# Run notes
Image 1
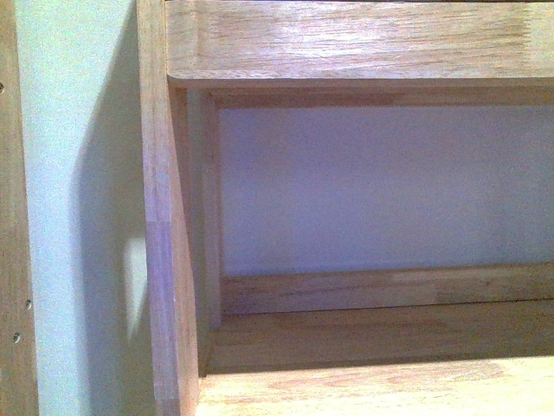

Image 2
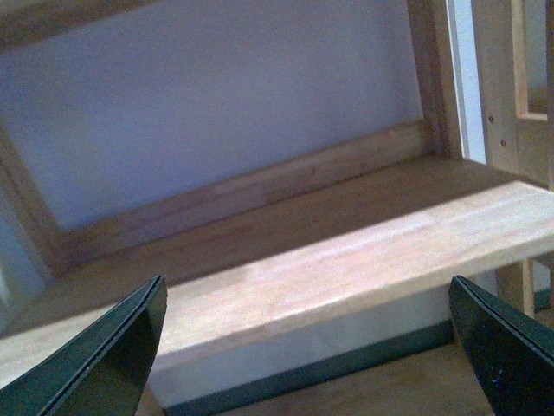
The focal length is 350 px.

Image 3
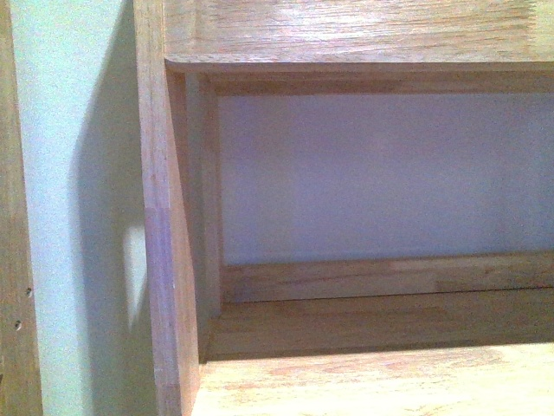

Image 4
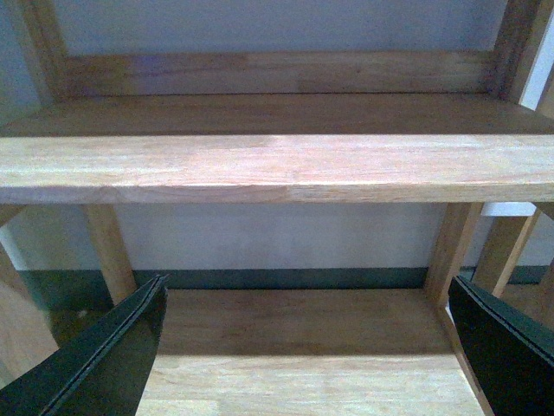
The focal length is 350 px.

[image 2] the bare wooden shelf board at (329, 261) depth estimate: 35.3cm
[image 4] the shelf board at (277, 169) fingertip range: 19.7cm
